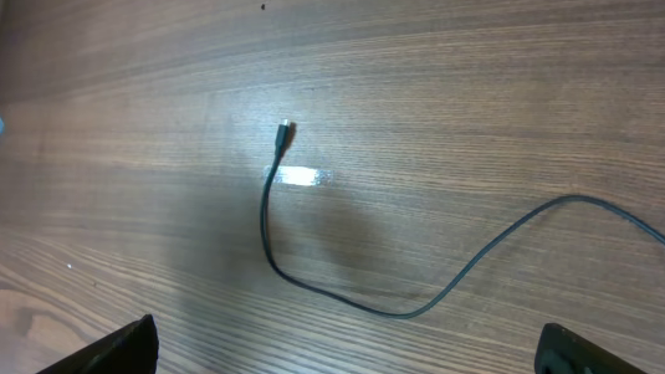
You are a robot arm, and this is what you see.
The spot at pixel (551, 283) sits 11.9 inches from the camera.
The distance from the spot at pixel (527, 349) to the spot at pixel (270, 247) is 10.2 inches.
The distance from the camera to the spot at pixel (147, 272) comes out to 20.1 inches.
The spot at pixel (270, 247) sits 16.9 inches from the camera.
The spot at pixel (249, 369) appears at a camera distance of 16.4 inches.
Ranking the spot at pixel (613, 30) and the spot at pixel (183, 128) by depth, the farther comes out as the spot at pixel (183, 128).
